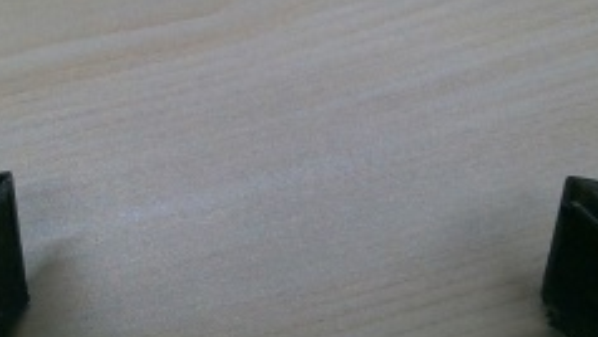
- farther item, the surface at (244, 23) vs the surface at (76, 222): the surface at (244, 23)
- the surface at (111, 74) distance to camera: 4.6 inches
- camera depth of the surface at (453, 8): 5.2 inches
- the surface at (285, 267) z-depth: 4.1 inches
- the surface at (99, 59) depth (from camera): 4.7 inches
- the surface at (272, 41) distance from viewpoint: 4.9 inches
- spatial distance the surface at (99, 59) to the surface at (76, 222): 1.5 inches
